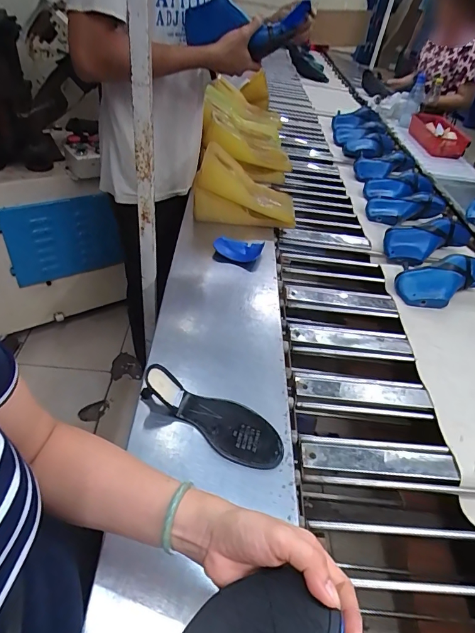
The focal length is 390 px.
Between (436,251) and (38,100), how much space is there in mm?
1285

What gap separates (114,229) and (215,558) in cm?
131.6

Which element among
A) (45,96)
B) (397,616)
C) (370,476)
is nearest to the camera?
(370,476)

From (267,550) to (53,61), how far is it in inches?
50.98

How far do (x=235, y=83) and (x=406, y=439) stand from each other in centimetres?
155.7

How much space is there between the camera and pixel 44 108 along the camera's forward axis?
1.218 m

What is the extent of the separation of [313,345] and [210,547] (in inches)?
20.28

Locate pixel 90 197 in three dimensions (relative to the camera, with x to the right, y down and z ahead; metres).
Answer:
(-0.513, -0.414, 1.358)

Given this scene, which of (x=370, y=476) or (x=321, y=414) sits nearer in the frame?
(x=370, y=476)

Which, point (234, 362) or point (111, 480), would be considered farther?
point (234, 362)

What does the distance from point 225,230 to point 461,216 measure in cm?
86.0

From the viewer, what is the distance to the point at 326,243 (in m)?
1.113

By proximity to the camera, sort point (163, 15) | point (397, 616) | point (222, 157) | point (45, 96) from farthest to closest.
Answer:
point (45, 96) → point (222, 157) → point (163, 15) → point (397, 616)

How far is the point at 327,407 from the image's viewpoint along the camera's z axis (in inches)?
26.86

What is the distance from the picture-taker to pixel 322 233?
113.0 centimetres

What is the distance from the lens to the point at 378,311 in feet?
2.960

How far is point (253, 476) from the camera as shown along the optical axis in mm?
544

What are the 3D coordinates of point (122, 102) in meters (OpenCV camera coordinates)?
(-0.257, -0.479, 0.873)

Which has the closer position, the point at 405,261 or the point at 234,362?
the point at 234,362

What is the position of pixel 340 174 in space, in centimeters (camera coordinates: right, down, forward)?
(40.1, -55.6, 152.4)

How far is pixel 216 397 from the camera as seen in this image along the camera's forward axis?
2.032 feet

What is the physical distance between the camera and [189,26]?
2.781 feet

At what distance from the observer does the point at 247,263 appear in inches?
35.88
